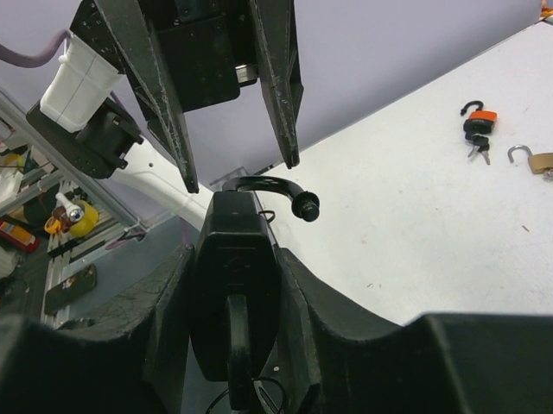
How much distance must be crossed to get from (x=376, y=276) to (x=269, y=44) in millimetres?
514

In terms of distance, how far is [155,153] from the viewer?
53.3cm

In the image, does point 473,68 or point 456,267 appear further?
point 473,68

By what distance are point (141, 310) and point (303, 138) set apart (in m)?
0.837

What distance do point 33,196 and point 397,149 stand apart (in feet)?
3.853

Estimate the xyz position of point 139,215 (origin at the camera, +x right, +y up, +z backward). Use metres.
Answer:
(-0.329, -0.020, -0.874)

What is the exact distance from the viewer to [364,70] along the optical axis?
82.0cm

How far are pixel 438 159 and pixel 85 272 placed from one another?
80.9 cm

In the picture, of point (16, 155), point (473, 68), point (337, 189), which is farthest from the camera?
point (16, 155)

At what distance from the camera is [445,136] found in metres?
0.740

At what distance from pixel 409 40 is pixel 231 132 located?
421mm

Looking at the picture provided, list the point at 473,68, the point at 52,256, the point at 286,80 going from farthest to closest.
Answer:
1. the point at 52,256
2. the point at 473,68
3. the point at 286,80

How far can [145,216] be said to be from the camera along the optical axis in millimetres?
882

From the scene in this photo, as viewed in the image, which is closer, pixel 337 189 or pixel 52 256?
pixel 337 189

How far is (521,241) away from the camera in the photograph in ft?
1.883

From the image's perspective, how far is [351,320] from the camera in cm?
7.7

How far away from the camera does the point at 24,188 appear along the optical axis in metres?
1.221

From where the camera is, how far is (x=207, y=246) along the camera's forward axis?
112mm

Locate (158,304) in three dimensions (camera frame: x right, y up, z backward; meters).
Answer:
(-0.027, -0.023, -0.084)

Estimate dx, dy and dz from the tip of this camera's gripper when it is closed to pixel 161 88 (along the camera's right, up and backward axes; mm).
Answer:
(-36, 73, -20)

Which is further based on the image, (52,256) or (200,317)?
(52,256)

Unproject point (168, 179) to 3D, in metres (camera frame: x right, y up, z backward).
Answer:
(-0.157, 0.040, -0.535)

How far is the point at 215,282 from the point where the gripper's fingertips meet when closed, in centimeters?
3.6

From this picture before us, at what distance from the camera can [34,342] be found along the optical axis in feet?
0.122

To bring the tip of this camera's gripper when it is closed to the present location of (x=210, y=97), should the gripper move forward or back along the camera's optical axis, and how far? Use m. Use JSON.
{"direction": "forward", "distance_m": 0.076}

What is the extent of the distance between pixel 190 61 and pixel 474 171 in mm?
605

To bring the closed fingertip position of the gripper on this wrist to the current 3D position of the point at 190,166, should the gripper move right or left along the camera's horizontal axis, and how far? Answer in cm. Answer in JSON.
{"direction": "left", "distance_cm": 2.3}
